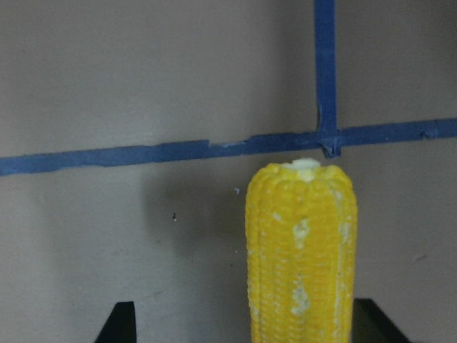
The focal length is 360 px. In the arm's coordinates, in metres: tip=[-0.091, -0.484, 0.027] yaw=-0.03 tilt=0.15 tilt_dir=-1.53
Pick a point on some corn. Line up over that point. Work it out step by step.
Corn: at (303, 258)
Spot straight below the gripper: (236, 275)
Error right in the image: about 0.020 m
Error up in the image: about 0.038 m
Image right, in the arm's axes = (cos(yaw), sin(yaw)) = (cos(-0.03), sin(-0.03)) = (1.000, -0.030)
Image up, in the arm's axes = (-sin(yaw), cos(yaw)) = (0.030, 1.000)
Move = error right * image right + error up * image up = 0.020 * (1.000, -0.030) + 0.038 * (0.030, 1.000) = (0.021, 0.037) m
New position = tip + move = (-0.091, -0.484) + (0.021, 0.037) = (-0.070, -0.447) m
Length of the move = sqrt(0.021^2 + 0.037^2) = 0.043 m
Lined up to begin with (within 0.02 m)? 0.043 >= 0.02, so no
